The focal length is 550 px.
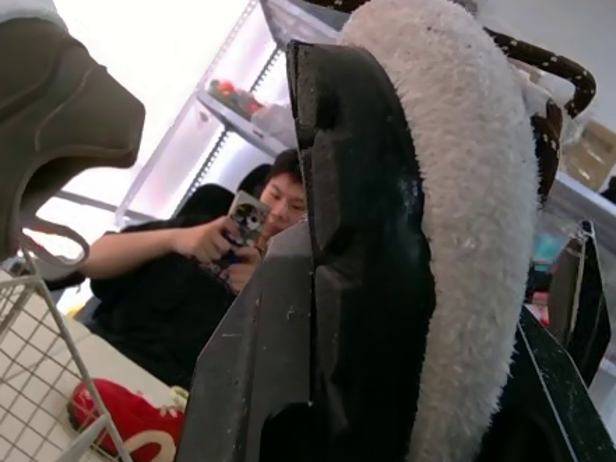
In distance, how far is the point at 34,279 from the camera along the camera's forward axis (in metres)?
0.280

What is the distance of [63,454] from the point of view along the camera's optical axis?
0.287m

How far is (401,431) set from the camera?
61mm

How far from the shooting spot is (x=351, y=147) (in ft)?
0.197

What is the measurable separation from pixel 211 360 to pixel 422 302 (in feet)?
0.086

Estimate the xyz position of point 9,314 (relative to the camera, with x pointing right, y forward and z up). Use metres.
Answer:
(-0.158, 0.290, -0.044)

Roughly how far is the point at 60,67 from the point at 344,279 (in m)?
0.207

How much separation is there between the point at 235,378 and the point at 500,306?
3.0 cm

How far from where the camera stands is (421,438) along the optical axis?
60 mm

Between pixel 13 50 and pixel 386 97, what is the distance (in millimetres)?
204

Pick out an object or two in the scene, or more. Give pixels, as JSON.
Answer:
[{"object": "seated person", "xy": [213, 272]}]

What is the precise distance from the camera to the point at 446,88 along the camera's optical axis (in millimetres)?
60

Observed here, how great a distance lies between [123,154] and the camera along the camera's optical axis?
0.240m

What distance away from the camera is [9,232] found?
0.225 meters

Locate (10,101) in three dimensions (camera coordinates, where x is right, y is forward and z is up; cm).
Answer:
(-11.7, 21.1, 5.1)
